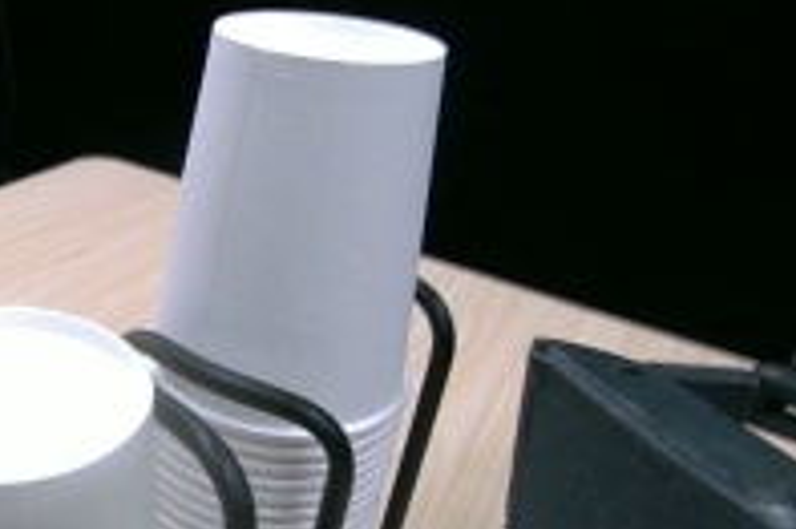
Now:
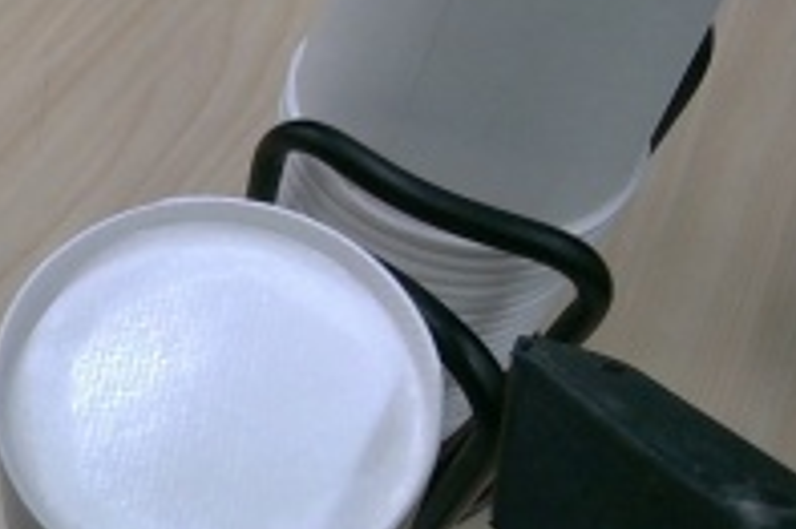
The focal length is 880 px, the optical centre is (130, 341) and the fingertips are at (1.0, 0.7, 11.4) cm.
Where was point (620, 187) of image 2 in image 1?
[382, 405]
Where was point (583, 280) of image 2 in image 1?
[333, 450]
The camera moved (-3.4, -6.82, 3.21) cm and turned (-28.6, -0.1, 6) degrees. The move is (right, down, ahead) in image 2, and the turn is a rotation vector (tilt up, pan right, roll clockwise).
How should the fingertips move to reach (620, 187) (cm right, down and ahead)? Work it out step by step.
In image 1: (382, 405)
Lens distortion: small
Corrected for the turn = (382, 405) rotated by (28.6, 0.1, -6) degrees = (391, -90)
Parallax in y = -90 - 187 = -277 px
Pixels from centre = -90 - 341 = -431 px
Depth = (focal length × move down - pixels from centre × move ahead) / parallax = (880 × (-6.82) - (-431) × 3.21) / (-277) = (-6001.6 - (-1383.51)) / (-277) = -4618.09 / (-277) = 16.7 cm
Right of the camera = (x - centre x) × depth / focal length = (620 - 130) × 16.7 / 880 = 9.3 cm
Down from the camera = (y - centre y) × depth / focal length = (187 - 341) × 16.7 / 880 = -2.9 cm
Offset = (right, down, depth) - fingertips = (9.3, -2.9, 16.7) - (1.0, 0.7, 11.4) = (8.3, -3.6, 5.3) cm
Would closing now pinch that exact spot? no
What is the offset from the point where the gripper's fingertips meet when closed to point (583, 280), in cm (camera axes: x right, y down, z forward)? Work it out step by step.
In image 1: (333, 450)
Lens distortion: small
Corrected for the turn = (333, 450) rotated by (28.6, 0.1, -6) degrees = (336, -30)
Parallax in y = -30 - 280 = -310 px
Pixels from centre = -30 - 341 = -371 px
Depth = (focal length × move down - pixels from centre × move ahead) / parallax = (880 × (-6.82) - (-371) × 3.21) / (-310) = (-6001.6 - (-1190.91)) / (-310) = -4810.69 / (-310) = 15.5 cm
Right of the camera = (x - centre x) × depth / focal length = (583 - 130) × 15.5 / 880 = 8.0 cm
Down from the camera = (y - centre y) × depth / focal length = (280 - 341) × 15.5 / 880 = -1.1 cm
Offset = (right, down, depth) - fingertips = (8.0, -1.1, 15.5) - (1.0, 0.7, 11.4) = (7.0, -1.8, 4.1) cm
Would closing now pinch that exact spot? no
